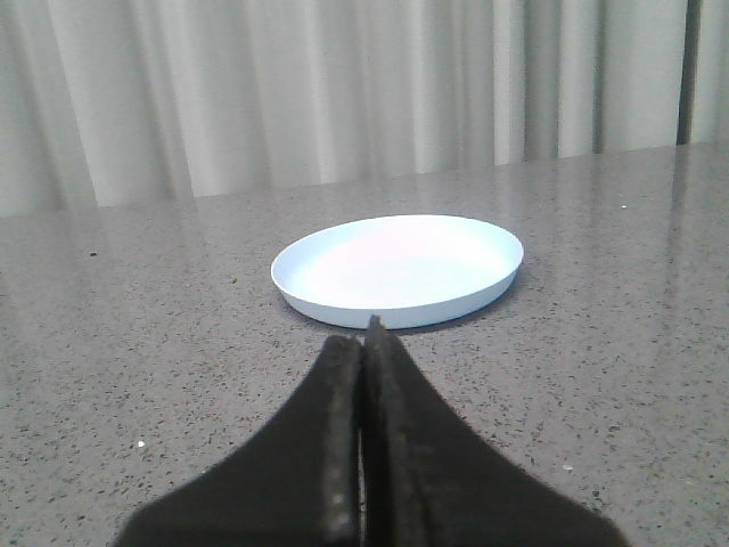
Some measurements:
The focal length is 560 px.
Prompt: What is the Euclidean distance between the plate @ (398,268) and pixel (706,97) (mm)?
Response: That's roughly 562 mm.

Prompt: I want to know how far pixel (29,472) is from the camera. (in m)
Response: Its depth is about 0.257 m.

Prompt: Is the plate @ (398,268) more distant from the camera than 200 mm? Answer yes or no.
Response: yes

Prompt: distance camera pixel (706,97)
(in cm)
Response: 74.1 cm, roughly.

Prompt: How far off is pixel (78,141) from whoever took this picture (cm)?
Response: Around 72.9 cm.

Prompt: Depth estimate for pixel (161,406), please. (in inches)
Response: 11.6 in.

